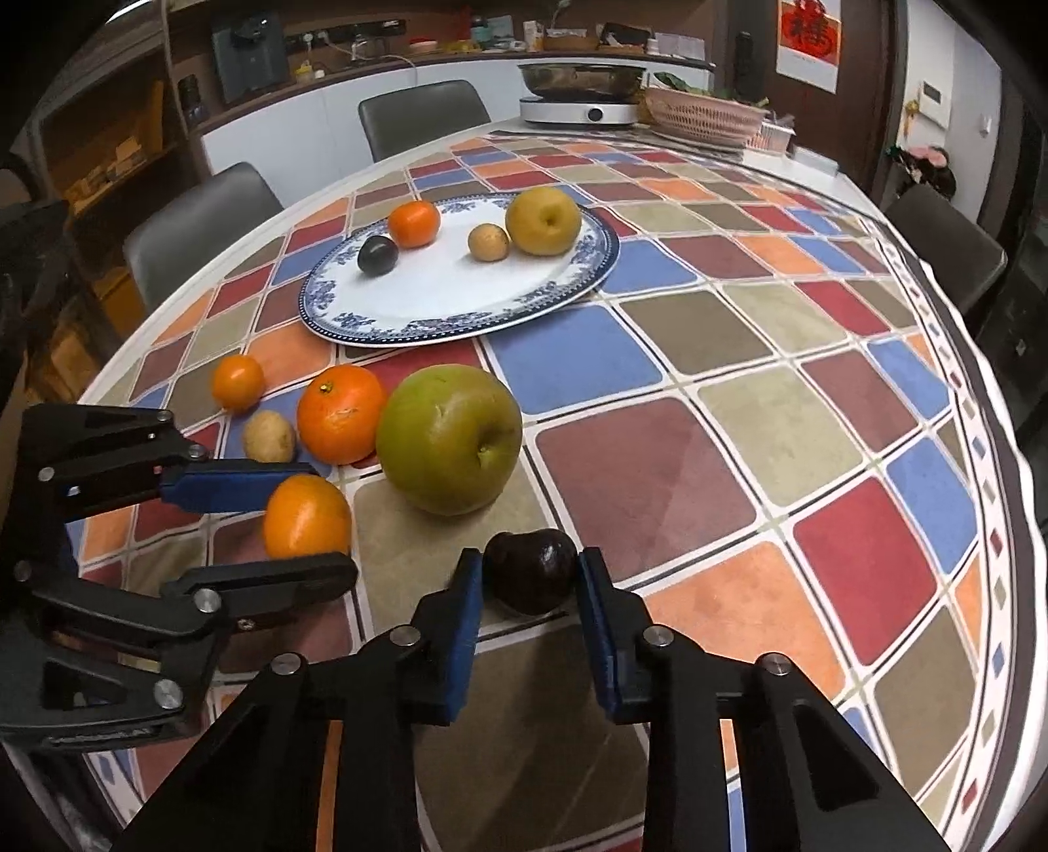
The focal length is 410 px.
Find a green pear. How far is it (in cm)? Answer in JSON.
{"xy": [449, 436], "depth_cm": 11.3}
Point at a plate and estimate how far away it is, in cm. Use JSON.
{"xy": [438, 294], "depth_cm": 22.5}
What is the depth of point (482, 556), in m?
0.123
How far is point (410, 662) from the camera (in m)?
0.072
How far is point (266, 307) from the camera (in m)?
0.252
